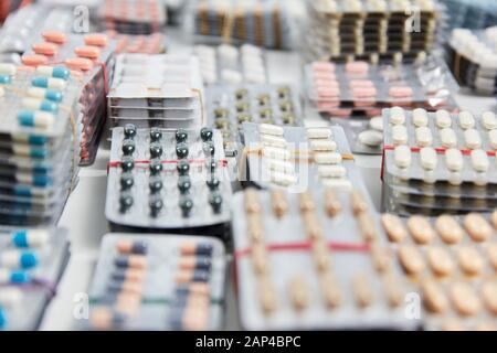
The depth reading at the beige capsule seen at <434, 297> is 469 millimeters.
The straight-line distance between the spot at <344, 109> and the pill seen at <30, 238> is 230 millimeters.
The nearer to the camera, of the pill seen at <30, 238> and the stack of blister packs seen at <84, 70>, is the pill.
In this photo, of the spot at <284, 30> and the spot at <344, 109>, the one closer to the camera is the spot at <344, 109>.
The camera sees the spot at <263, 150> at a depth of 545 millimeters.
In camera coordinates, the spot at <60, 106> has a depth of 517 millimeters.
